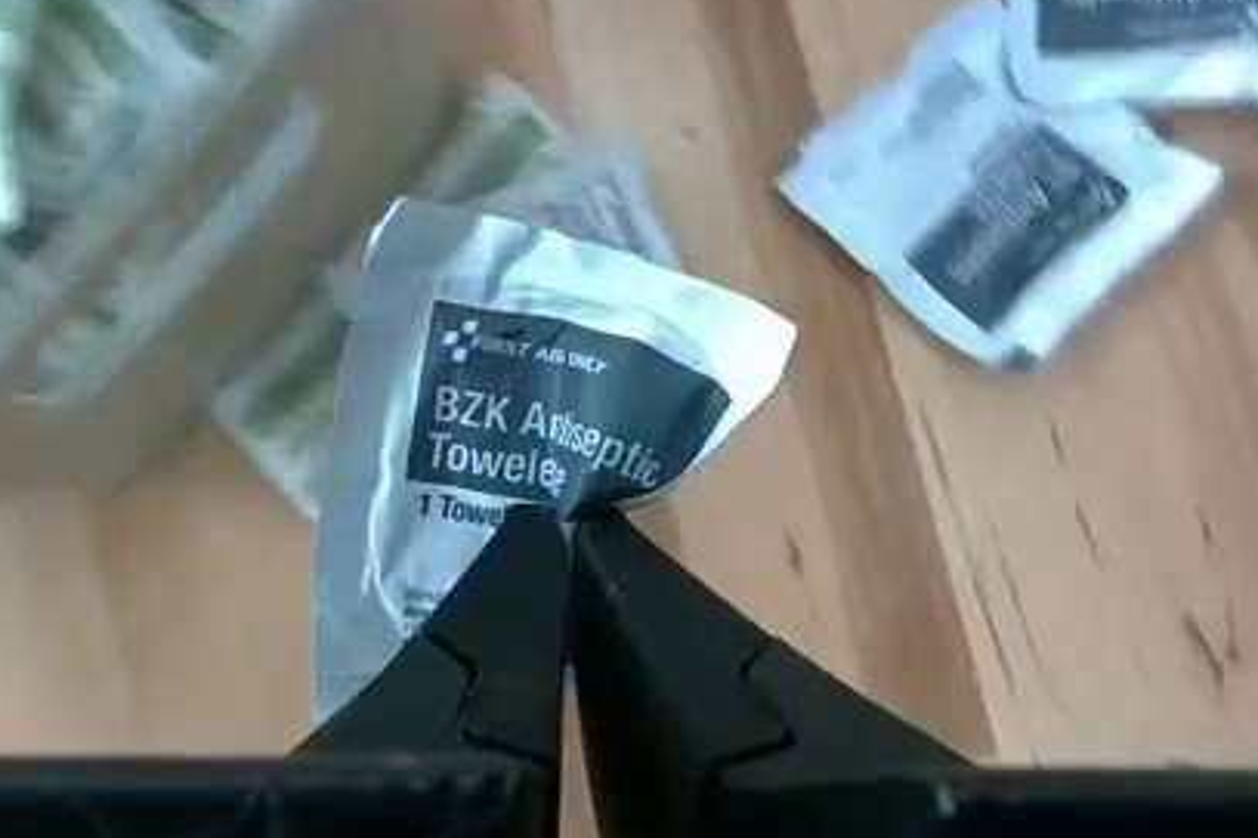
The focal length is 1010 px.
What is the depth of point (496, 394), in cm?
10.7
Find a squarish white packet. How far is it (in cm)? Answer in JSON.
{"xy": [999, 202], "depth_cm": 17.6}
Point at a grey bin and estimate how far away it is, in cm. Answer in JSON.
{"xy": [224, 190], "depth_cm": 14.2}
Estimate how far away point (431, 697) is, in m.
0.065
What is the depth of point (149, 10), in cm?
17.3
